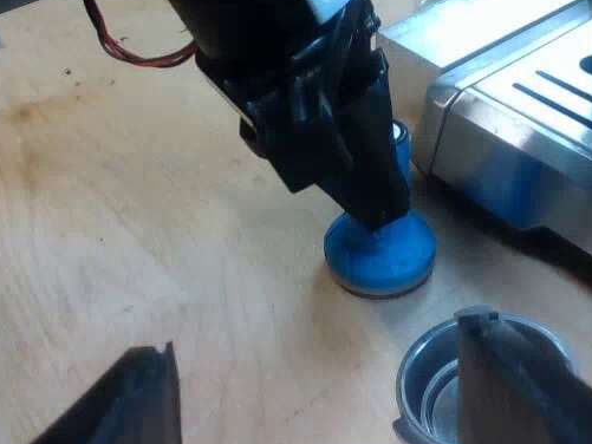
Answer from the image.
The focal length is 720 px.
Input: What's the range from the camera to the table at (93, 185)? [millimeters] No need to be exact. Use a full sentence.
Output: Along the camera's viewing axis, the table at (93, 185) is 391 millimetres out.
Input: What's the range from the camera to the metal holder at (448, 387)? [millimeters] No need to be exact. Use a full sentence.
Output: Along the camera's viewing axis, the metal holder at (448, 387) is 264 millimetres out.
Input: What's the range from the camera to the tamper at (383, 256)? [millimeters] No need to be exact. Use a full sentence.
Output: Along the camera's viewing axis, the tamper at (383, 256) is 307 millimetres out.
